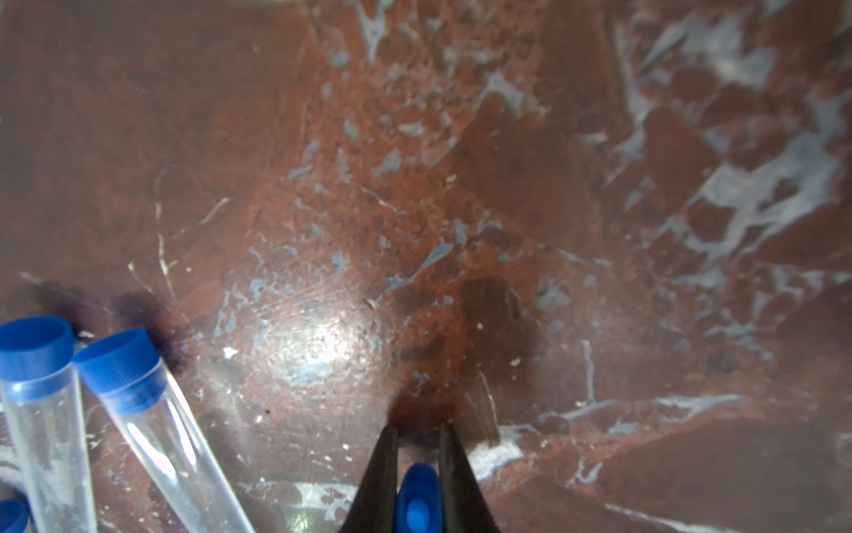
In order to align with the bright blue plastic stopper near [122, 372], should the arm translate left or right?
left
